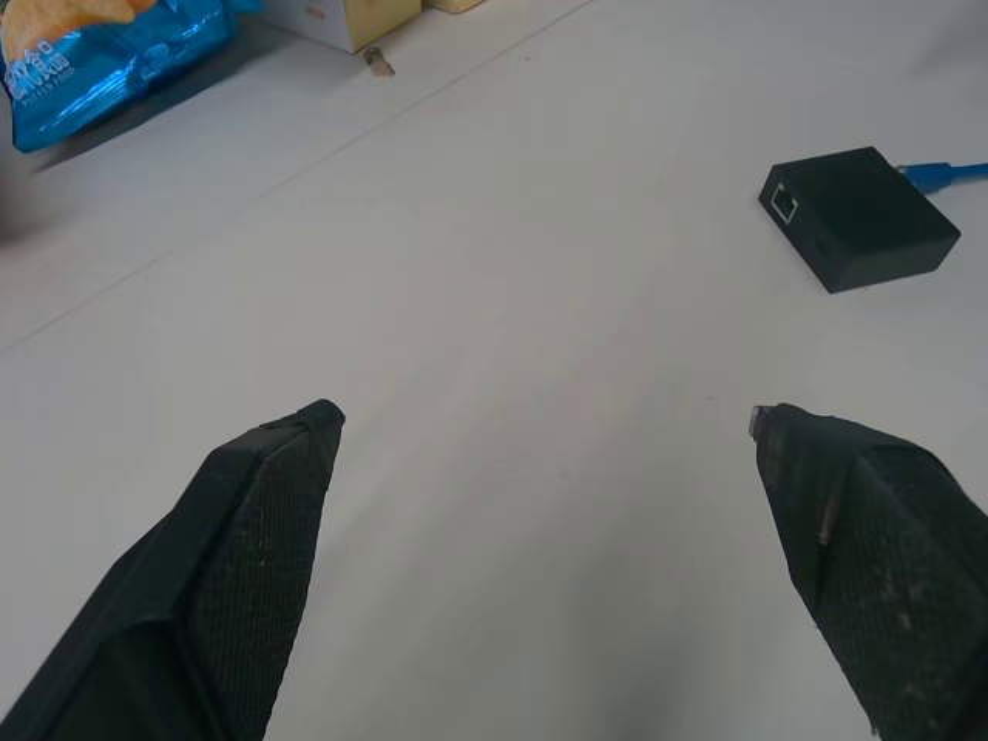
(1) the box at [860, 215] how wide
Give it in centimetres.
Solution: 6.0 centimetres
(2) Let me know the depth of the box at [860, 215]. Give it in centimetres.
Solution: 21.6 centimetres
